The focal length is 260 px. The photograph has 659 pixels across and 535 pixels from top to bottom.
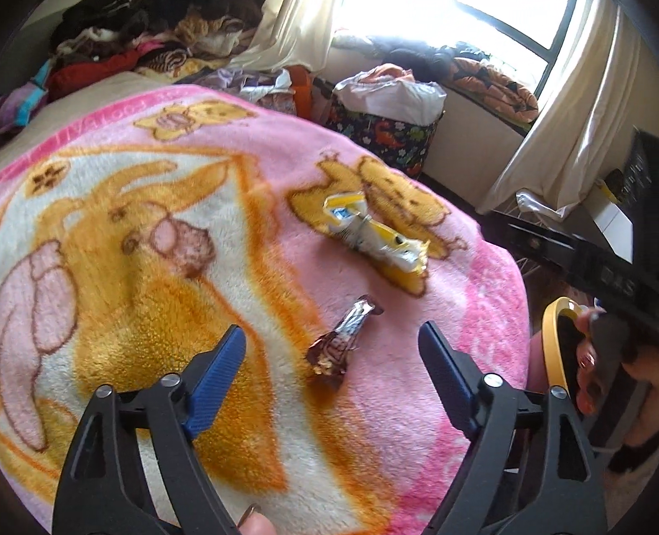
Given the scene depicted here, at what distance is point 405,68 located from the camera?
39.69 inches

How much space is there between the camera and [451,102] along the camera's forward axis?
106.6 cm

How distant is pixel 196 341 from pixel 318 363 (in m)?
0.073

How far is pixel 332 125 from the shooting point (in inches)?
44.27

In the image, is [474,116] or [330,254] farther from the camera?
[474,116]

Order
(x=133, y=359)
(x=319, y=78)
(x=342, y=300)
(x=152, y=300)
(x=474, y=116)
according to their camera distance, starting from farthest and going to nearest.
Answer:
(x=319, y=78) > (x=474, y=116) > (x=342, y=300) > (x=152, y=300) > (x=133, y=359)

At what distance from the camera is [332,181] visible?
0.918 feet

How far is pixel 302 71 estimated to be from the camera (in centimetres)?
115.0

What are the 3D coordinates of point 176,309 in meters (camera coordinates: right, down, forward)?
(-0.094, 0.026, 0.137)

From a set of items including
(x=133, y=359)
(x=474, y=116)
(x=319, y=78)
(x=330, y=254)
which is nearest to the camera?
(x=133, y=359)

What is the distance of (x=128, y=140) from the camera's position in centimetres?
26.6

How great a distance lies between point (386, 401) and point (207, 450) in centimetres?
11.4

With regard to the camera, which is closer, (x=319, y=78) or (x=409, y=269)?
(x=409, y=269)

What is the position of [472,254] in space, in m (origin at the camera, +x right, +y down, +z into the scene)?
(0.183, -0.016, 0.294)

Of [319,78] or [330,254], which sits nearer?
[330,254]

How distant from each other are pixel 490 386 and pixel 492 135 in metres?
1.487

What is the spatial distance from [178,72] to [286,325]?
1.517m

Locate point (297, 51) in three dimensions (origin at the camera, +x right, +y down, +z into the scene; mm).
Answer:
(-189, -1293, 1135)

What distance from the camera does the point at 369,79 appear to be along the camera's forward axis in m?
0.886

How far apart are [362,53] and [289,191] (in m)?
1.525

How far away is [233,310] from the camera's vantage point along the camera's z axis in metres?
0.155

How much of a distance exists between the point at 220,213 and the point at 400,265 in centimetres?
15.9

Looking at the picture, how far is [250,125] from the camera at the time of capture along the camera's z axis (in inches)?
14.34
